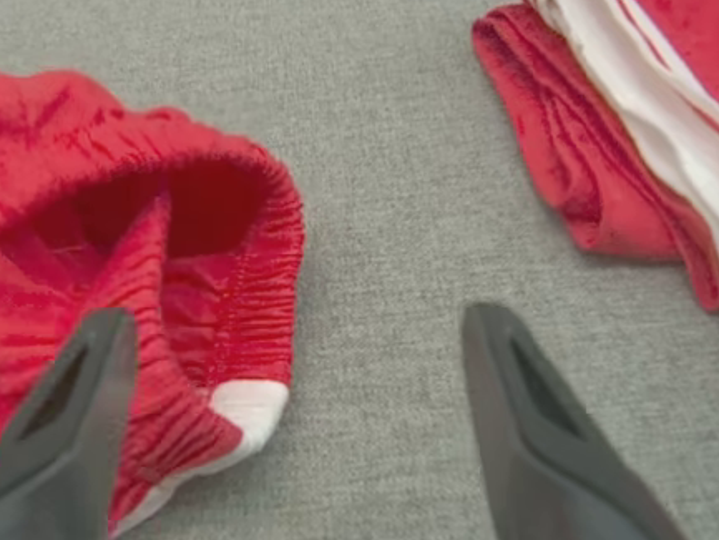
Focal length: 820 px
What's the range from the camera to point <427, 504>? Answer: Looks like 142 mm.
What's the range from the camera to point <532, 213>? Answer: Looks like 192 mm.
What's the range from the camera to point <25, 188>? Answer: Looks like 137 mm.
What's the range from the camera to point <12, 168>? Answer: Looks like 138 mm.
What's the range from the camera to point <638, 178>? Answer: Looks like 181 mm.
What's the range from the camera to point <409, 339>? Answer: Looks like 167 mm.
